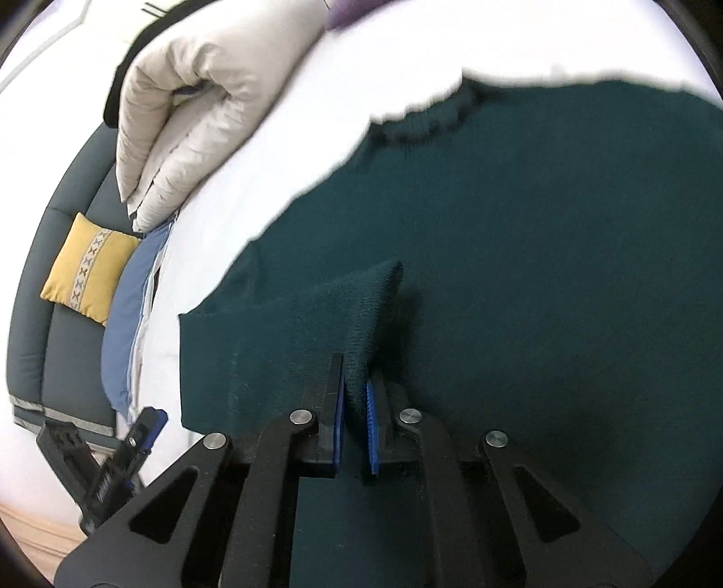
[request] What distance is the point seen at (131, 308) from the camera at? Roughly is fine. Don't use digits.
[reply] Eighty-six centimetres.
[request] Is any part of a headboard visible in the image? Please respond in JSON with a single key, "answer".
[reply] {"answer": "yes"}
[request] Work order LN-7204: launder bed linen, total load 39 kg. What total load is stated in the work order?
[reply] The stated total load is 39 kg.
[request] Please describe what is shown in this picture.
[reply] A black gripper is pinching a fold of a dark teal cloth spread over a white bed, with cushions, a rolled cream quilt and a grey headboard in the background.
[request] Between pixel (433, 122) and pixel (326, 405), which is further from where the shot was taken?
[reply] Pixel (433, 122).
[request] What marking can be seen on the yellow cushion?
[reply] It has a pale decorative band with a repeating geometric motif.
